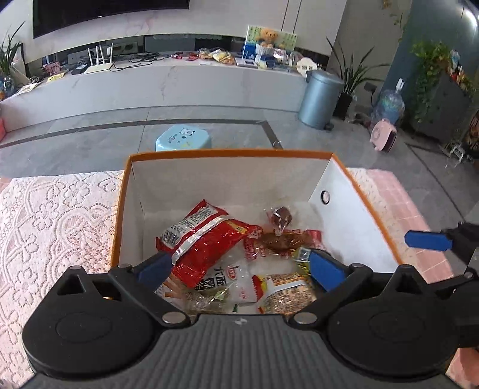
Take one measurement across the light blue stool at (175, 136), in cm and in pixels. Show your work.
Physical span ~ 23.1 cm
Edge pixels: (156, 138), (210, 135)
Span in pixels = sqrt((210 - 156)**2 + (138 - 135)**2) = 54 px
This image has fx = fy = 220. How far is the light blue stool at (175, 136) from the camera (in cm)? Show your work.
Distance from the camera = focal length * physical span / span in pixels = 220 * 23.1 / 54 = 94.1 cm
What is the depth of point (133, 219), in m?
0.239
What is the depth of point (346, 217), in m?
0.293
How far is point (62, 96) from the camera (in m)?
1.042
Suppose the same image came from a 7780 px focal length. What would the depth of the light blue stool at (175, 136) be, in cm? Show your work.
Distance from the camera = focal length * physical span / span in pixels = 7780 * 23.1 / 54 = 3328.1 cm
